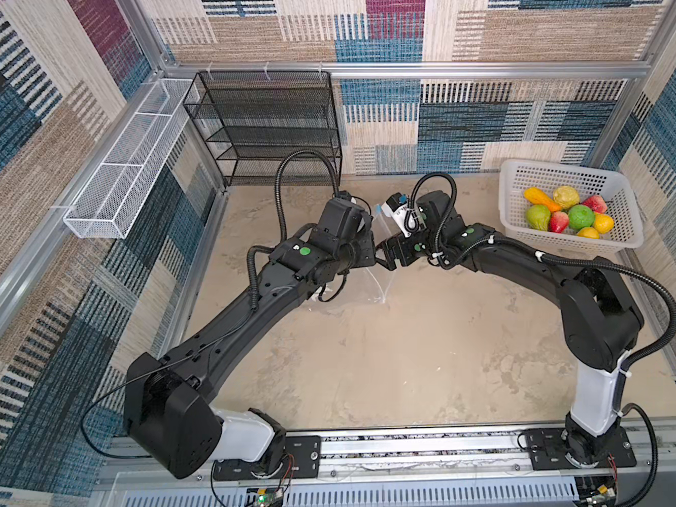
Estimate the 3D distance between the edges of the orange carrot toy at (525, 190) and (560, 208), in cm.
11.1
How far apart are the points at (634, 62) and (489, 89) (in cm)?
35.4
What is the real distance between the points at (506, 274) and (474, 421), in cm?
36.7
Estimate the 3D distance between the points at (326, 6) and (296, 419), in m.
0.89
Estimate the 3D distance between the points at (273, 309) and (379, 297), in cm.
31.3
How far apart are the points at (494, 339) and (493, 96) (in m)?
0.64
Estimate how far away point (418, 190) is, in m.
0.81
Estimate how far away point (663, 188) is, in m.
0.94
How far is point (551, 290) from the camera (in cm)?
54.7
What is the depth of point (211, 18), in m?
0.86
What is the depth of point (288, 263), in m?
0.54
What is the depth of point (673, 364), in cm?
90.5
